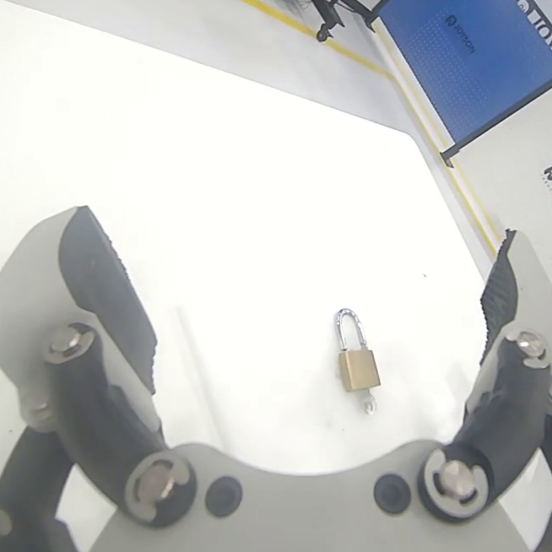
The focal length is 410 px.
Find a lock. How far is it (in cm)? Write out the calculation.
Location: (359, 376)
Endpoints: (342, 309), (369, 412)
Apparent size = sqrt((369 - 342)^2 + (412 - 309)^2) = 106 px
True size ≈ 9.7 cm
Distance from the camera = focal length * true size / apparent size = 410 * 9.7 / 106 = 37.5 cm
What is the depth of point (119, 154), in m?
0.305
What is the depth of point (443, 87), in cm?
315.0
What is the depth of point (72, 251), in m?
0.089
